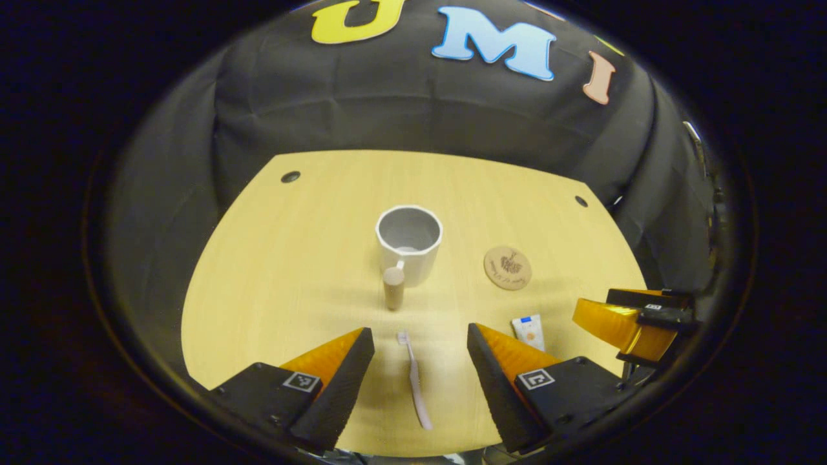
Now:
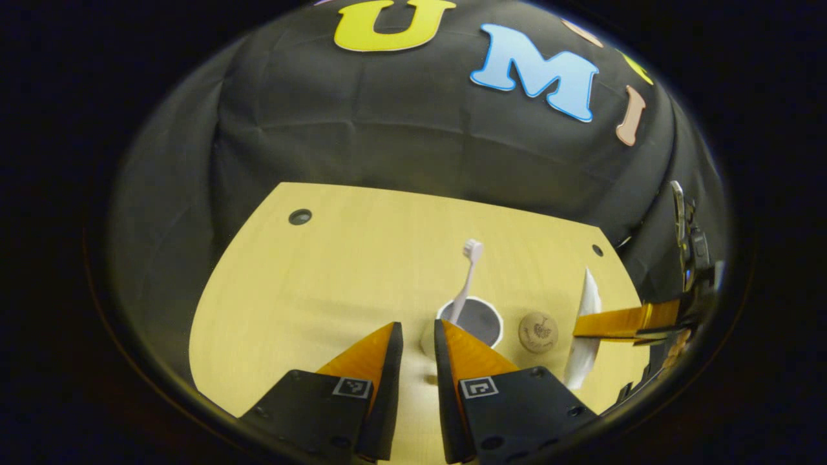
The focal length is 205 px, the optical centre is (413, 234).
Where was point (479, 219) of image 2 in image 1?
[449, 169]
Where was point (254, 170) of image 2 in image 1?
[252, 150]
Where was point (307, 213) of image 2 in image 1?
[297, 174]
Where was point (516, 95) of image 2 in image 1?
[475, 62]
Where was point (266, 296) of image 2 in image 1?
[261, 238]
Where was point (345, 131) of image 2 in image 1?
[327, 107]
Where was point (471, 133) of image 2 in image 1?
[437, 97]
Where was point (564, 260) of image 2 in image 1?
[538, 204]
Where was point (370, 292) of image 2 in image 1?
[345, 225]
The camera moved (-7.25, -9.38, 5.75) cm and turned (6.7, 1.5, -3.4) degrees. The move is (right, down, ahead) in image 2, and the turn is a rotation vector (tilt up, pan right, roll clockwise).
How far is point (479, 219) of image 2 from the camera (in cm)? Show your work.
In image 1: (449, 169)
Lens distortion: too large to triangulate
Estimated depth ≈ 51.2 cm
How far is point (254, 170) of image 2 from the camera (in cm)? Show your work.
In image 1: (252, 150)
Lens distortion: too large to triangulate
Estimated depth ≈ 54.8 cm
